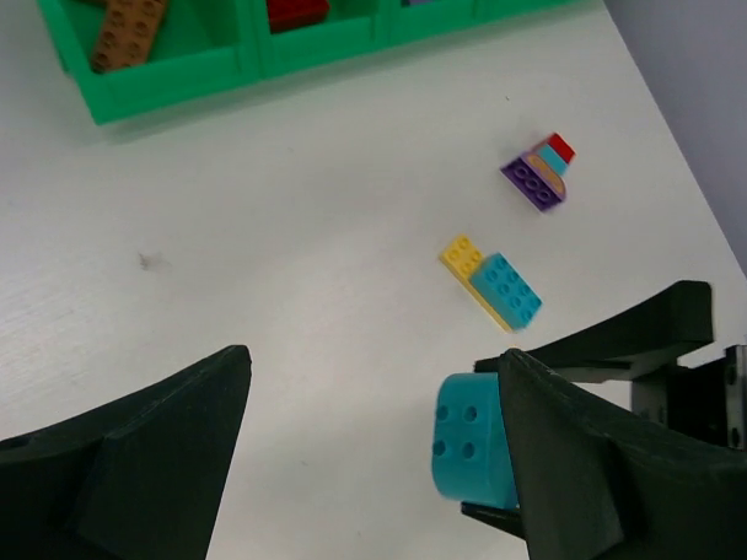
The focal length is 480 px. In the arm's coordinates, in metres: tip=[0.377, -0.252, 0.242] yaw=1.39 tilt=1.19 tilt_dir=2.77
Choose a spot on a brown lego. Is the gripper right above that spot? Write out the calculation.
Brown lego: pixel (132, 21)
Going straight down, the gripper lands at: (249, 398)
Error right in the picture ≈ -0.107 m
Error up in the picture ≈ 0.256 m
Picture right, in the arm's axes = (cos(yaw), sin(yaw)) = (cos(1.39), sin(1.39)) = (0.180, 0.984)
Picture up, in the arm's axes = (-sin(yaw), cos(yaw)) = (-0.984, 0.180)
Move = error right · picture right + error up · picture up = -0.107 · (0.180, 0.984) + 0.256 · (-0.984, 0.180) = (-0.271, -0.059) m
Goal = tip + move = (0.377, -0.252) + (-0.271, -0.059) = (0.106, -0.311) m
Length of the move = √((-0.271)² + (-0.059)²) = 0.277 m
Lined up (within 0.02 m)? 0.277 ≥ 0.02, so no
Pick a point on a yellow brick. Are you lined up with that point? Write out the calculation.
Yellow brick: pixel (462, 258)
Going straight down, the gripper lands at: (249, 398)
Error right in the picture ≈ 0.171 m
Error up in the picture ≈ 0.126 m
Picture right, in the arm's axes = (cos(yaw), sin(yaw)) = (cos(1.39), sin(1.39)) = (0.180, 0.984)
Picture up, in the arm's axes = (-sin(yaw), cos(yaw)) = (-0.984, 0.180)
Move = error right · picture right + error up · picture up = 0.171 · (0.180, 0.984) + 0.126 · (-0.984, 0.180) = (-0.093, 0.191) m
Goal = tip + move = (0.377, -0.252) + (-0.093, 0.191) = (0.284, -0.061) m
Length of the move = √((-0.093)² + 0.191²) = 0.212 m
Lined up (within 0.02 m)? 0.212 ≥ 0.02, so no
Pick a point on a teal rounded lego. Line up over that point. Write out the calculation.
Teal rounded lego: pixel (471, 457)
Going straight down, the gripper lands at: (249, 398)
Error right in the picture ≈ 0.072 m
Error up in the picture ≈ -0.034 m
Picture right, in the arm's axes = (cos(yaw), sin(yaw)) = (cos(1.39), sin(1.39)) = (0.180, 0.984)
Picture up, in the arm's axes = (-sin(yaw), cos(yaw)) = (-0.984, 0.180)
Move = error right · picture right + error up · picture up = 0.072 · (0.180, 0.984) + (-0.034) · (-0.984, 0.180) = (0.046, 0.065) m
Goal = tip + move = (0.377, -0.252) + (0.046, 0.065) = (0.423, -0.187) m
Length of the move = √(0.046² + 0.065²) = 0.080 m
Lined up before the move (within 0.02 m)? 0.080 ≥ 0.02, so no
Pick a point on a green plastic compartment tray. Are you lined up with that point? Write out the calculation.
Green plastic compartment tray: pixel (200, 30)
Going straight down, the gripper lands at: (249, 398)
Error right in the picture ≈ -0.062 m
Error up in the picture ≈ 0.280 m
Picture right, in the arm's axes = (cos(yaw), sin(yaw)) = (cos(1.39), sin(1.39)) = (0.180, 0.984)
Picture up, in the arm's axes = (-sin(yaw), cos(yaw)) = (-0.984, 0.180)
Move = error right · picture right + error up · picture up = -0.062 · (0.180, 0.984) + 0.280 · (-0.984, 0.180) = (-0.287, -0.011) m
Goal = tip + move = (0.377, -0.252) + (-0.287, -0.011) = (0.090, -0.263) m
Length of the move = √((-0.287)² + (-0.011)²) = 0.287 m
Lined up (within 0.02 m)? 0.287 ≥ 0.02, so no
